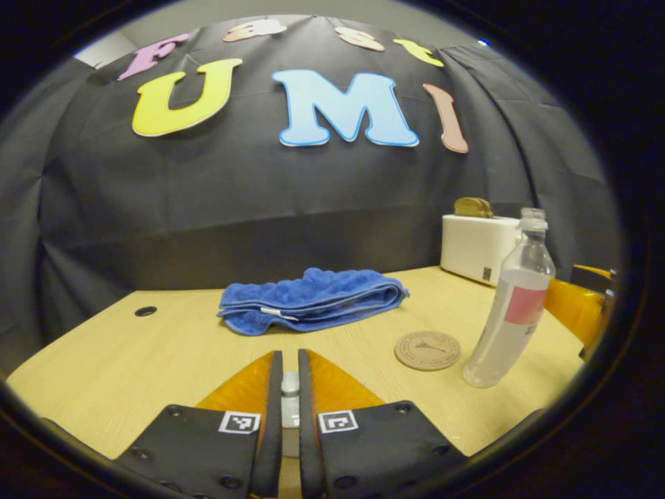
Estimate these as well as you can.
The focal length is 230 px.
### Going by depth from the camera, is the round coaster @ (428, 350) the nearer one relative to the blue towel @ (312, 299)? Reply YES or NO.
YES.

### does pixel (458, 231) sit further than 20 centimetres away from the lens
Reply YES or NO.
YES.

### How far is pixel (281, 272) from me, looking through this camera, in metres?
0.545 metres.

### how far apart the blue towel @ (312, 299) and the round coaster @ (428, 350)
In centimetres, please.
22.5 centimetres.

